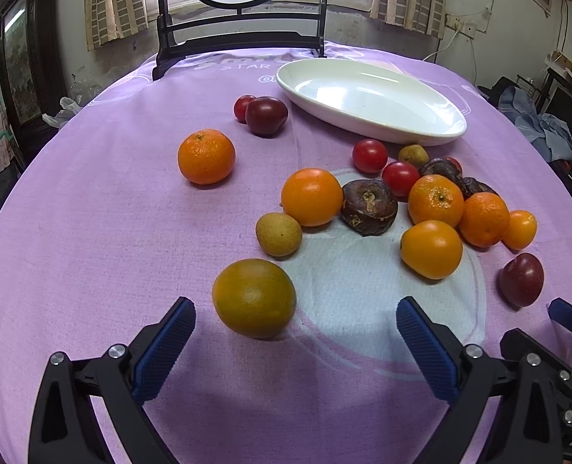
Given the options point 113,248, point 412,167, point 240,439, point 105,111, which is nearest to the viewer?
point 240,439

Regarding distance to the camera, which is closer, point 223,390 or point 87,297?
point 223,390

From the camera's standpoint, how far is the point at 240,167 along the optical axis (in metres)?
0.201

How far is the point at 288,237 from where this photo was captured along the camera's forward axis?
13.8 centimetres

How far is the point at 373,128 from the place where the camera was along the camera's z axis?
196 millimetres

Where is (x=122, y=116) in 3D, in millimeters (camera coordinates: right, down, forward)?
(-236, -165, 268)

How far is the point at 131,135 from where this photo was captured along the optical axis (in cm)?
23.6

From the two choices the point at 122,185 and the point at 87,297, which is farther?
the point at 122,185

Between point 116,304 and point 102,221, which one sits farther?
point 102,221

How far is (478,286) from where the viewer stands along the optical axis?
5.31 inches

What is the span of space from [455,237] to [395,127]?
0.372 feet

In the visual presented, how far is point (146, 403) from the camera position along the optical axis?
92 millimetres

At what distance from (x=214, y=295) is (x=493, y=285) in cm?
19.2

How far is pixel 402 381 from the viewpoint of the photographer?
10.2 cm

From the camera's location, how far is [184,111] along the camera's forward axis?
10.49 inches

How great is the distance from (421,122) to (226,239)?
11.11 inches

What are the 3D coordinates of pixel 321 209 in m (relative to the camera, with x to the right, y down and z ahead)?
(0.022, -0.013, 0.147)

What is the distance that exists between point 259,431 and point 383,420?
6.2 centimetres

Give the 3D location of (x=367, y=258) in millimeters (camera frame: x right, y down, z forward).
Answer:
(52, 17, 150)

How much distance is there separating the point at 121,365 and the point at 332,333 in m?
0.100

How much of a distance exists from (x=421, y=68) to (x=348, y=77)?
30.0 centimetres

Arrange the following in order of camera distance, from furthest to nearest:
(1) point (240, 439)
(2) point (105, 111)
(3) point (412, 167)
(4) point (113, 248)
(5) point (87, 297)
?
(2) point (105, 111)
(3) point (412, 167)
(4) point (113, 248)
(5) point (87, 297)
(1) point (240, 439)

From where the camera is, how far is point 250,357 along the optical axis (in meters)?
0.113
